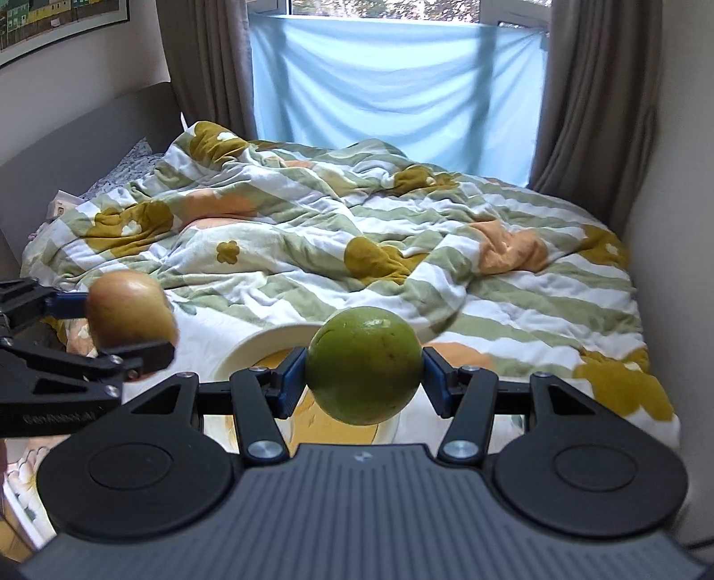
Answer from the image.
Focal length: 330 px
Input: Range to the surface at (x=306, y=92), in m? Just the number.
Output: 1.359
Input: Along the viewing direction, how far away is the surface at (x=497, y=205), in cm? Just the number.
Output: 95.4
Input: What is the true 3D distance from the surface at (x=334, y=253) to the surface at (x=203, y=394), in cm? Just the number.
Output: 66.8
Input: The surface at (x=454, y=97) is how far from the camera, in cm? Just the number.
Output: 118.5
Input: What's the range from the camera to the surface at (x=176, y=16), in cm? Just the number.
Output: 101.4
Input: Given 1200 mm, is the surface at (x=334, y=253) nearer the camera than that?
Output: Yes.
